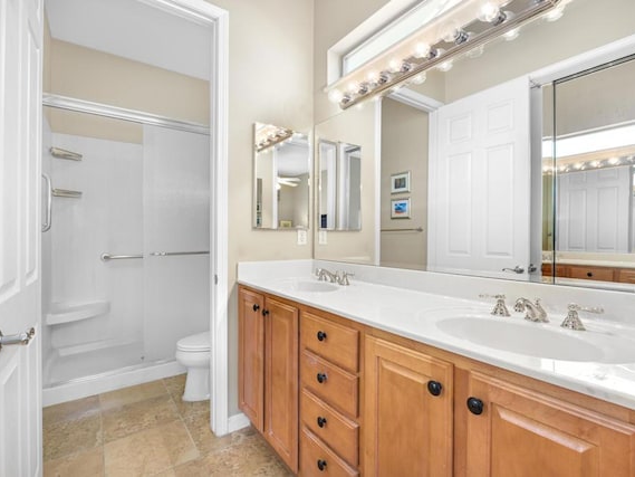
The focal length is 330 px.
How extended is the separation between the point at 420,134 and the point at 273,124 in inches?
36.9

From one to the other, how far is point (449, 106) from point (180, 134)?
224cm

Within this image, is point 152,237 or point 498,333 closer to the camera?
point 498,333

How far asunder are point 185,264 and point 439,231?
2.22m

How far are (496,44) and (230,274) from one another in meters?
1.69

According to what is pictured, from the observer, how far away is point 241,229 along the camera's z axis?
196 cm

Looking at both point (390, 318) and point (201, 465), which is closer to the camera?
point (390, 318)

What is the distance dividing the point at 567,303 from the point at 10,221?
1734 mm

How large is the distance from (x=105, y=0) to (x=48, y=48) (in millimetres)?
550

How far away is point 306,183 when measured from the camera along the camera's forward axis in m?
2.25

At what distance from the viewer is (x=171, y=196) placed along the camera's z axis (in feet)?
9.35

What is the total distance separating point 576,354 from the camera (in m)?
0.90

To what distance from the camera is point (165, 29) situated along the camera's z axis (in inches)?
91.9

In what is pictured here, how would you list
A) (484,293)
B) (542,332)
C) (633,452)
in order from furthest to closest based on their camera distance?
(484,293) > (542,332) > (633,452)

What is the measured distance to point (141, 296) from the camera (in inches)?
109

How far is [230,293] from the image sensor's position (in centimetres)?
193

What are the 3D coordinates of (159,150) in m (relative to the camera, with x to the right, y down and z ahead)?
(-1.30, -0.73, 2.77)

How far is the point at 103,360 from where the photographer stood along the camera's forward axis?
256 centimetres

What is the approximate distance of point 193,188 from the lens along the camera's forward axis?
2950 millimetres

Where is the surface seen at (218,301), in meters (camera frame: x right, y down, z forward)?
(-0.56, 0.36, 1.90)

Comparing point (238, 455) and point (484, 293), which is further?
point (238, 455)

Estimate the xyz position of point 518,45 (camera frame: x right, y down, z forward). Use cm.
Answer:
(78, -75, 126)

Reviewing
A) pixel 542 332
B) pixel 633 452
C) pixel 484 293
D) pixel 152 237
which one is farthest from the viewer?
pixel 152 237
